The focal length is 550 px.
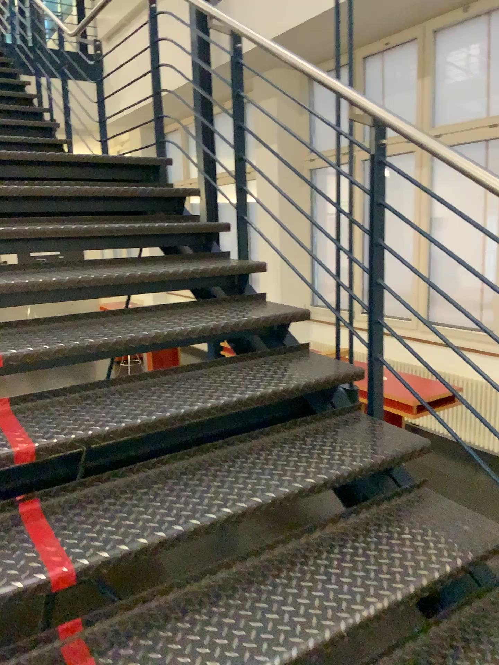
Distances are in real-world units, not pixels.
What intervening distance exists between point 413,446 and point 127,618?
987 millimetres

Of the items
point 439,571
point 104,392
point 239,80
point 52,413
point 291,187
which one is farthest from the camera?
point 239,80

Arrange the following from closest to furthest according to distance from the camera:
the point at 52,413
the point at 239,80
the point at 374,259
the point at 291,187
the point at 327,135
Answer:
1. the point at 52,413
2. the point at 374,259
3. the point at 327,135
4. the point at 291,187
5. the point at 239,80

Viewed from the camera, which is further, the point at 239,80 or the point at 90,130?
the point at 90,130

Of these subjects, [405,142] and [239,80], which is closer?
[405,142]

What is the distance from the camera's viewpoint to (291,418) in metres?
1.98

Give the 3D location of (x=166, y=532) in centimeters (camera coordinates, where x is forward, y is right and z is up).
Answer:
(127, -19, -48)

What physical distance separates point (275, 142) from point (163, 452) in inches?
53.3

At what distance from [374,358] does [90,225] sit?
4.12ft

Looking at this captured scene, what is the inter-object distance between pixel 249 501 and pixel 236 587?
196 mm

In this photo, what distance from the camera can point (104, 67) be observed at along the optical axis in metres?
3.90

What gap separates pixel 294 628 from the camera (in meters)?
1.17

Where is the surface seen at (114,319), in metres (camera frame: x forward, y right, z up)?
(1.88, -0.46, 0.02)

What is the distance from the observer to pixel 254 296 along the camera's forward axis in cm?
239

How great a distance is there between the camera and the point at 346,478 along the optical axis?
161cm

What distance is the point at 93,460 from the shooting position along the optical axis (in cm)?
162

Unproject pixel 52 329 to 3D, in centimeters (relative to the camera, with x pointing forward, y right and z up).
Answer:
(175, -62, -1)

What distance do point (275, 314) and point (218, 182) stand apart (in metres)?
0.86

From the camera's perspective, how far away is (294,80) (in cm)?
216

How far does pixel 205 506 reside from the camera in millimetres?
1352

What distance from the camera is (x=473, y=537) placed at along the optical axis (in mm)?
1481

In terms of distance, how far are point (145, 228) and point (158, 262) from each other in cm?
25
